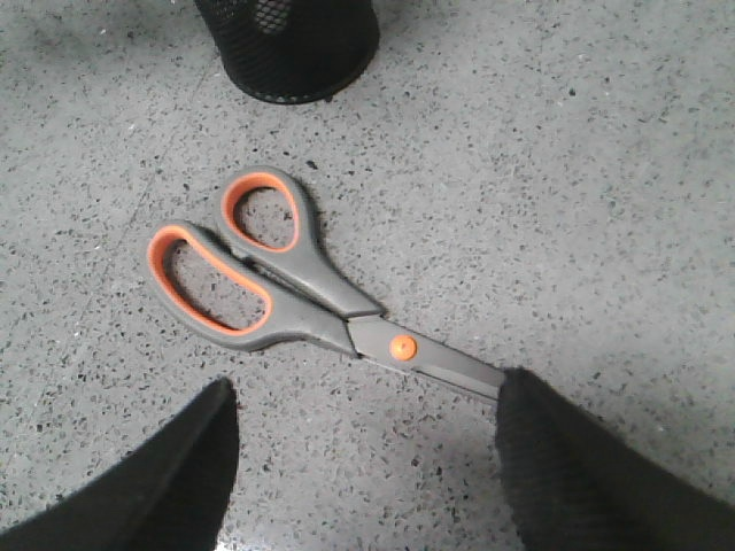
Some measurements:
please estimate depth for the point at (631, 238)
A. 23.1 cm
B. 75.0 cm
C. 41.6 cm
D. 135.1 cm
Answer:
A
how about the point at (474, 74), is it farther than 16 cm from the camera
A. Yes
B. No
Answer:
A
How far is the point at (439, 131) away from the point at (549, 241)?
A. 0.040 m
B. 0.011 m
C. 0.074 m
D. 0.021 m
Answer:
C
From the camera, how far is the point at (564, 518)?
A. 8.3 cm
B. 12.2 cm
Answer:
A
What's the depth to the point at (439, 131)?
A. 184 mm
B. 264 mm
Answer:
B
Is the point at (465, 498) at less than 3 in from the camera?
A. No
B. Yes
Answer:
A
